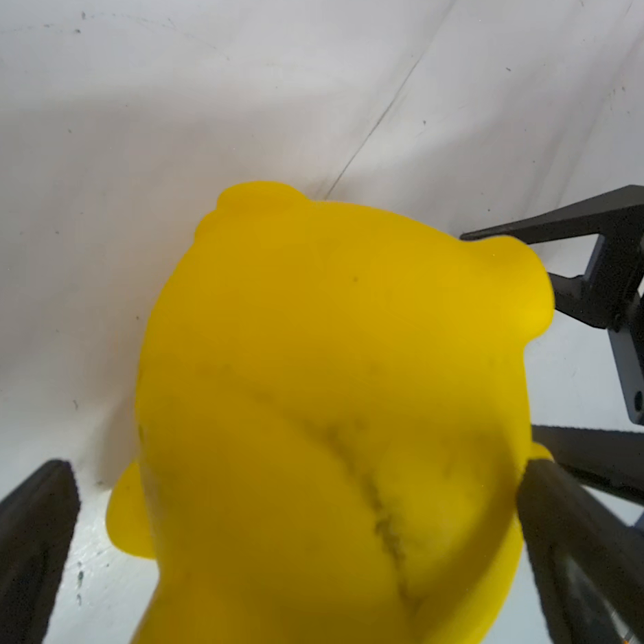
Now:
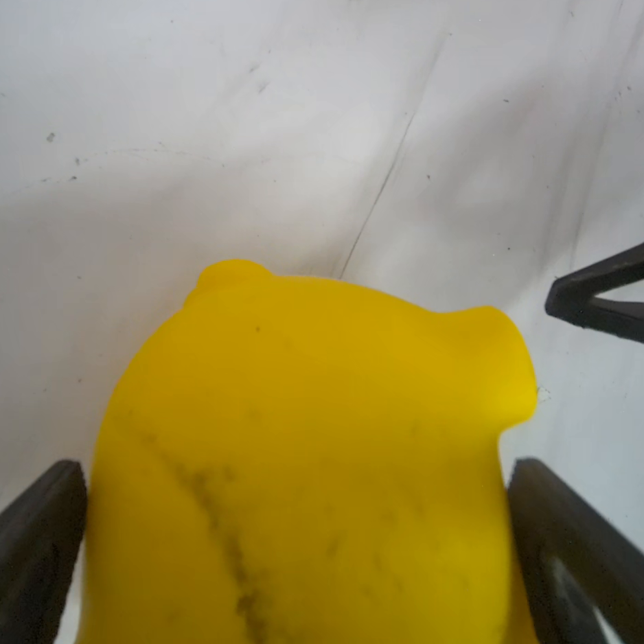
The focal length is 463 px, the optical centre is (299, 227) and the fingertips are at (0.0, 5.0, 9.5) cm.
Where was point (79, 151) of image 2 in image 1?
[86, 6]
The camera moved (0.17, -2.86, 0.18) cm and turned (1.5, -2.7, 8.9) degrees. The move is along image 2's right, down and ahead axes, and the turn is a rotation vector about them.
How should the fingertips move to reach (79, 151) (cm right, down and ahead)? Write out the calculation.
Match in image 1: (86, 6)
Lens distortion: small, but non-square pixels can throw off triangulation
Depth by eye ≈ 15.3 cm
Right of the camera = (x - centre x) * depth / focal length = (79 - 299) * 15.3 / 463 = -7.3 cm
Down from the camera = (y - centre y) * depth / focal length = (151 - 227) * 15.3 / 463 = -2.5 cm
Offset = (right, down, depth) - fingertips = (-7.3, -2.5, 15.3) - (0.0, 5.0, 9.5) = (-7.3, -7.5, 5.8) cm
Between the fingers? no
